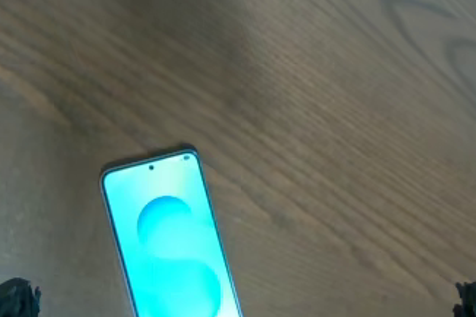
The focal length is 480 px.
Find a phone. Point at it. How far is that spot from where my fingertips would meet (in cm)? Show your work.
Where the fingertips would meet: pixel (240, 309), depth: about 9.5 cm
Phone: pixel (174, 263), depth: about 31.6 cm
Forward = object depth - fingertip depth = 31.6 - 9.5 = 22.1 cm
Right of the fingertips: about -4.6 cm
Down from the fingertips: about 4.8 cm
Straight-line distance = sqrt(forward^2 + right^2 + down^2) = sqrt(22.1^2 + (-4.6)^2 + 4.8^2) = 23.1 cm
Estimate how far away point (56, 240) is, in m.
0.293
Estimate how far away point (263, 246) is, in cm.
35.7
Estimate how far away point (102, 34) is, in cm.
32.8
